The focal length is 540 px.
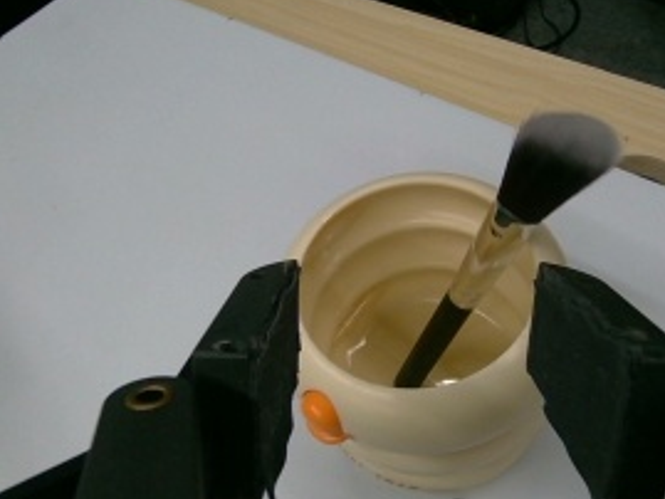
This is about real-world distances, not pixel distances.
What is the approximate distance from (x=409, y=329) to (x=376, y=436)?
101mm

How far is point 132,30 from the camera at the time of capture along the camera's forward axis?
48.9 centimetres

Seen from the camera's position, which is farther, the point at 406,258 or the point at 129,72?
the point at 129,72

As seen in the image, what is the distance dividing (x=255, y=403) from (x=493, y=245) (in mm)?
113

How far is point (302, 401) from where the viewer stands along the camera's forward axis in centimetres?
16.6

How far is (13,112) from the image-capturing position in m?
0.46

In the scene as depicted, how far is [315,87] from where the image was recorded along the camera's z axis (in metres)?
0.39

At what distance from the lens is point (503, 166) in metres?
0.31

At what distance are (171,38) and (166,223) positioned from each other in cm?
20.4

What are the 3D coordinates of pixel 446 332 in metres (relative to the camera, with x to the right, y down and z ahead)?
(0.042, 0.031, 0.197)

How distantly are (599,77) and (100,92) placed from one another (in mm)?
382

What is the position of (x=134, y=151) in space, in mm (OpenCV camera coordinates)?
(-142, -70, 397)

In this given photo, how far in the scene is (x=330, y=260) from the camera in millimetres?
204

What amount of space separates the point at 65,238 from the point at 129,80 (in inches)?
6.13

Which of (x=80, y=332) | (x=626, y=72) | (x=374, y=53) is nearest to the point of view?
(x=80, y=332)

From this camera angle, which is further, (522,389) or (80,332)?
(80,332)

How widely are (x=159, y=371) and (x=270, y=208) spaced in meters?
0.12

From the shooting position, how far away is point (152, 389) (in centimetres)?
7.0

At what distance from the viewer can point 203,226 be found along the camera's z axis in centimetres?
34.2

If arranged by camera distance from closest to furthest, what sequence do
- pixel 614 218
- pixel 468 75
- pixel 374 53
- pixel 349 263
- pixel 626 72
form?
pixel 349 263 → pixel 614 218 → pixel 468 75 → pixel 374 53 → pixel 626 72

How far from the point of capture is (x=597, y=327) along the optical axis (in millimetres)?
74

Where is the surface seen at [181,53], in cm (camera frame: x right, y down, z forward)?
(-12.3, -16.2, 45.3)

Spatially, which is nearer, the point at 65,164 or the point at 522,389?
the point at 522,389
